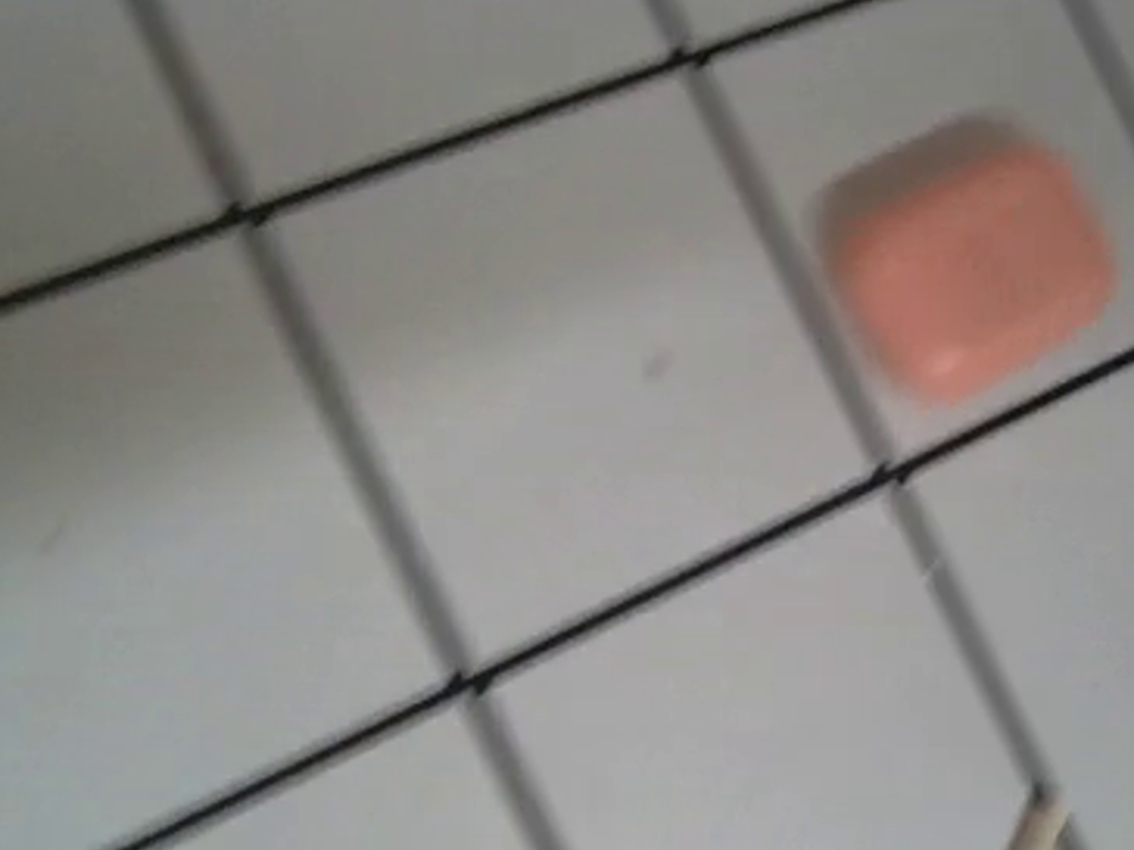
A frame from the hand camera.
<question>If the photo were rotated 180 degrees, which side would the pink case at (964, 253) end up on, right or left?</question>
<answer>Left</answer>
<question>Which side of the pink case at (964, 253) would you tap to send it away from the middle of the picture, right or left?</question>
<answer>Left</answer>
